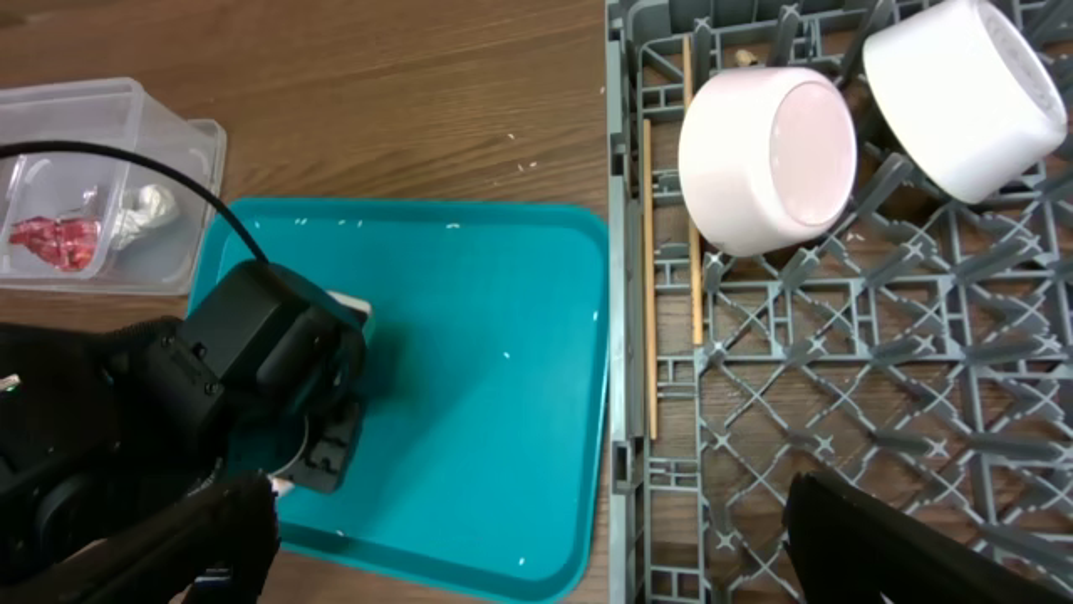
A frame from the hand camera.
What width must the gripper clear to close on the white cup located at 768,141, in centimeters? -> 10.8 centimetres
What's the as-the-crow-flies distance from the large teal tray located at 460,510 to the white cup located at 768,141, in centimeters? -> 33.8 centimetres
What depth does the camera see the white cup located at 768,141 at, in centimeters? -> 29.0 centimetres
